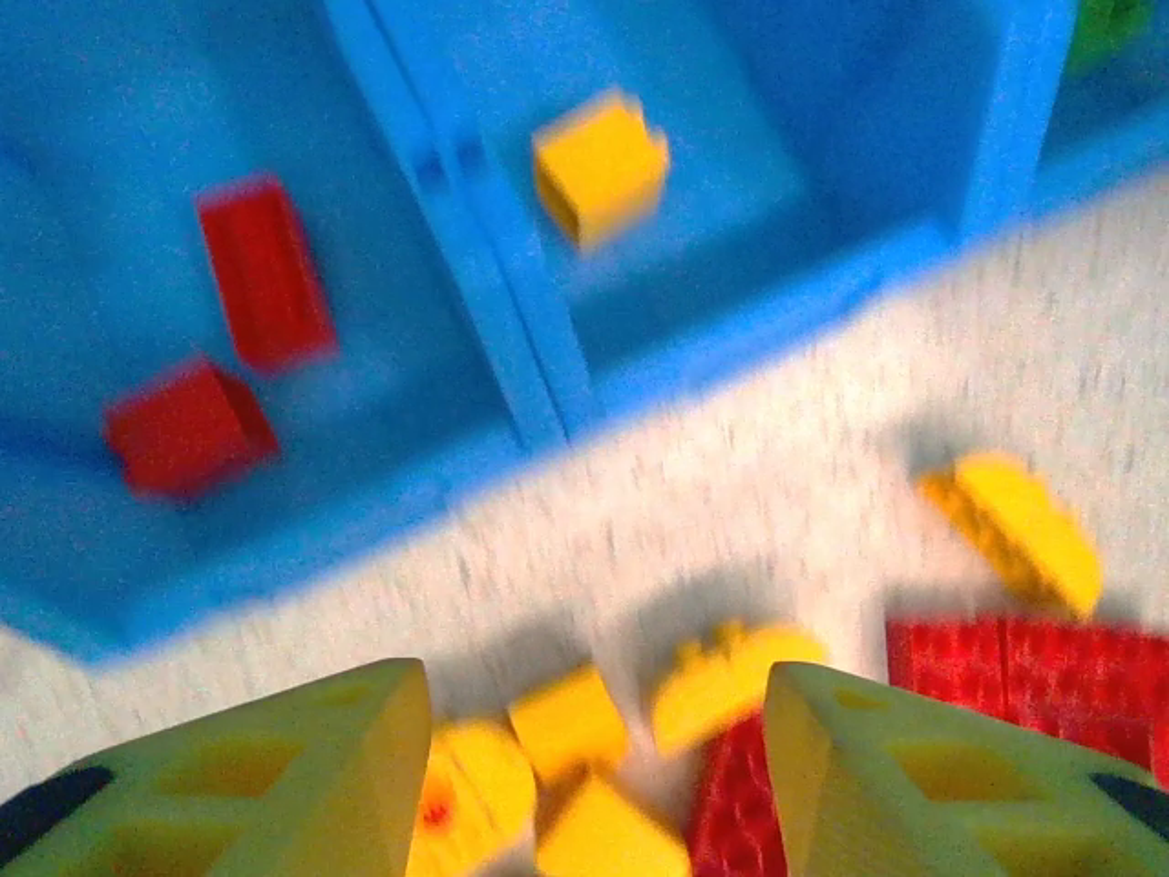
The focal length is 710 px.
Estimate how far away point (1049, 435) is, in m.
0.28
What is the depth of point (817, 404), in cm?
27.6
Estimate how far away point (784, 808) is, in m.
0.09
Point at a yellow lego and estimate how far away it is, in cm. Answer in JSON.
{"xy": [603, 165], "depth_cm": 25.5}
